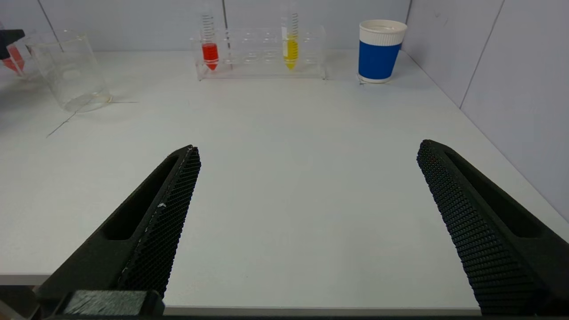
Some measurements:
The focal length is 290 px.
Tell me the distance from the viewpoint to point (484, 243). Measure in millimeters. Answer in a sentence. The distance from the camera to point (484, 243) is 79 millimeters.
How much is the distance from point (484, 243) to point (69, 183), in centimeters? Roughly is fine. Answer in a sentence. In the real scene, point (484, 243) and point (69, 183) are separated by 38 centimeters, point to point.
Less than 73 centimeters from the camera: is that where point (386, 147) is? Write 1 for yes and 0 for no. 1
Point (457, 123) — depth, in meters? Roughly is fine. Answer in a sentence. The camera sees point (457, 123) at a depth of 0.41 meters.
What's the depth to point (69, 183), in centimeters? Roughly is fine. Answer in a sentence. From the lens, point (69, 183) is about 32 centimeters away.
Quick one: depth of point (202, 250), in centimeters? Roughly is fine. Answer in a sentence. In this image, the depth of point (202, 250) is roughly 25 centimeters.
